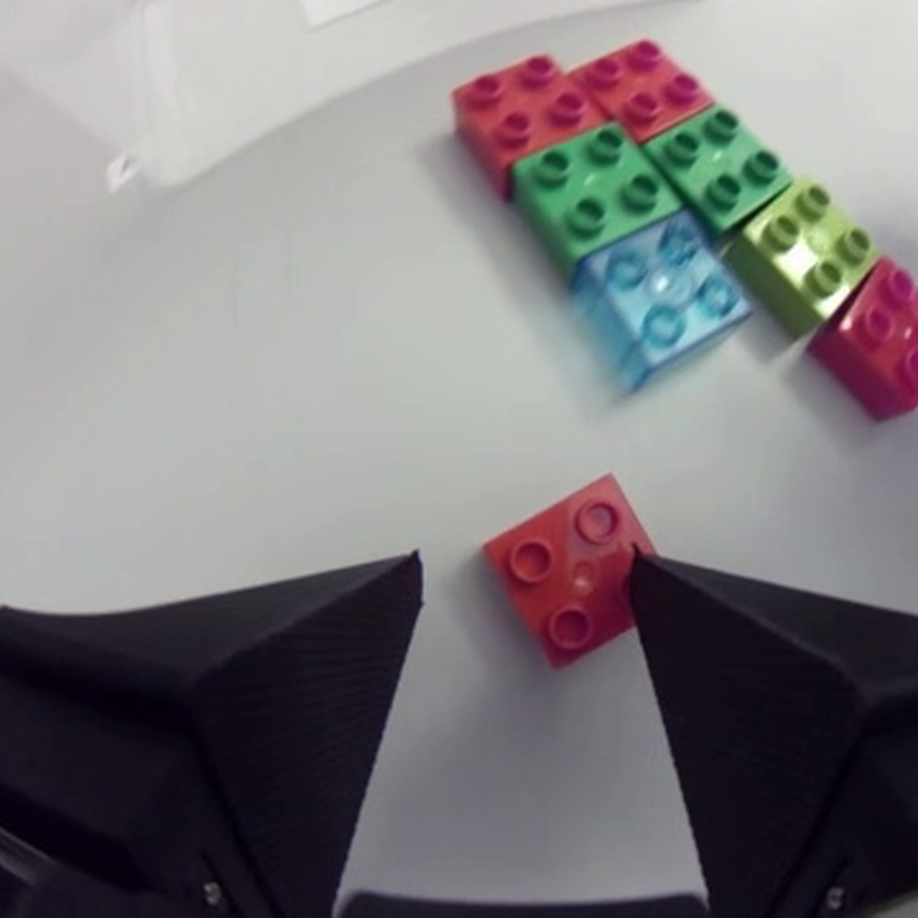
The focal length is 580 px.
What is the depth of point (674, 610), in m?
0.085
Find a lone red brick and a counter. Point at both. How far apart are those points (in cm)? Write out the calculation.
Lone red brick: at (569, 567), depth ~ 11.7 cm
Counter: at (116, 383), depth ~ 14.3 cm
Difference across the image ~ 13.9 cm
Depth difference = 14.3 - 11.7 = 2.6 cm
Straight-line distance = sqrt(difference across the image**2 + depth difference**2) = sqrt(13.9**2 + 2.6**2) = 14.1 cm
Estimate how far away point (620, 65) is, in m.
0.142
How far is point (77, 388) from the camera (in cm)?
14.3
